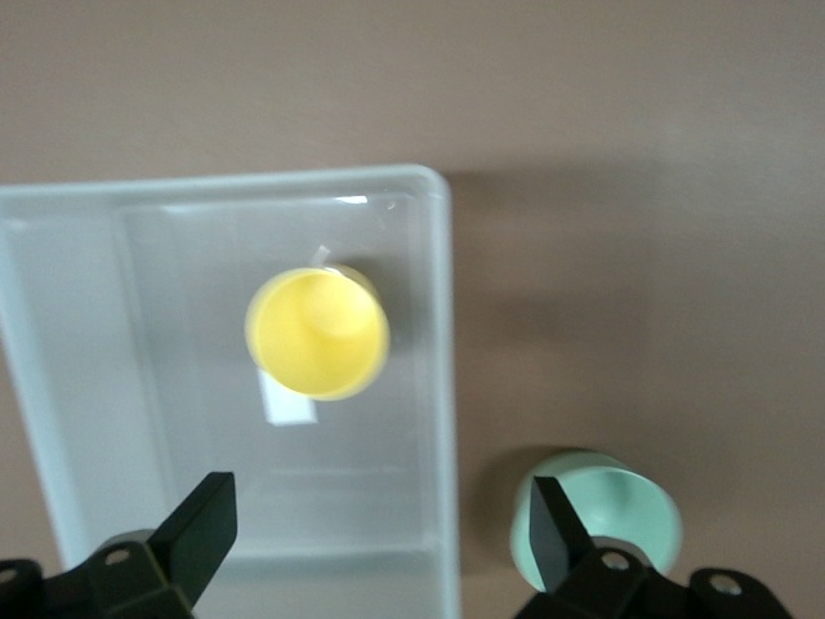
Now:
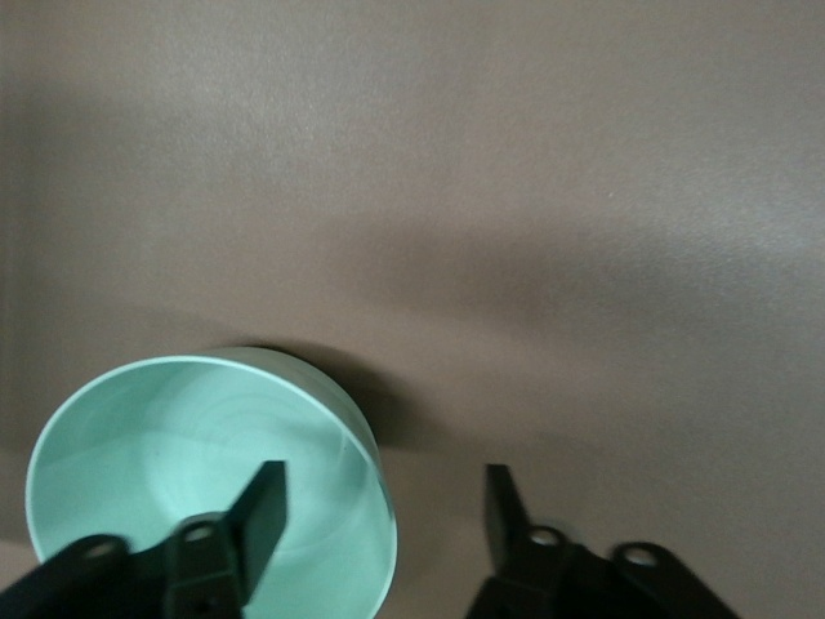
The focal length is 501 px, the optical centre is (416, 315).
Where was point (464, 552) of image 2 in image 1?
[684, 518]
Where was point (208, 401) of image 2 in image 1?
hidden
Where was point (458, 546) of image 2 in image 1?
[680, 516]
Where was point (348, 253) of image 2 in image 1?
[605, 400]
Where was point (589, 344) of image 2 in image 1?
[722, 408]
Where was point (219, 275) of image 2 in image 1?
[547, 425]
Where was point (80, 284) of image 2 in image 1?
[481, 447]
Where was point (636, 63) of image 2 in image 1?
[715, 292]
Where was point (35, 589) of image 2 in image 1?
on the gripper
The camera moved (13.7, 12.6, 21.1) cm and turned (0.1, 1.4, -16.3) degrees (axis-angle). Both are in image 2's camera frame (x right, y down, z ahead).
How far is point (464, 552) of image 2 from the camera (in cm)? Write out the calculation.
Match in image 1: (684, 518)
Lens distortion: small
Corrected for the turn = (684, 518) rotated by (-0.1, -1.4, 16.3) degrees = (602, 581)
Disparity in x = 602 - 464 = 138 px
Pixels from centre = 602 - 416 = 186 px
Depth = (focal length · move right - pixels from centre · move ahead) / disparity = (501 · 13.7 - 186 · 21.1) / 138 = (6863.7 - 3924.6) / 138 = 2939.1 / 138 = 21.3 cm
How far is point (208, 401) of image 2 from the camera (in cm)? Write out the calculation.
Match in image 1: hidden, so can't triangulate
Depth by eye ≈ 19.4 cm
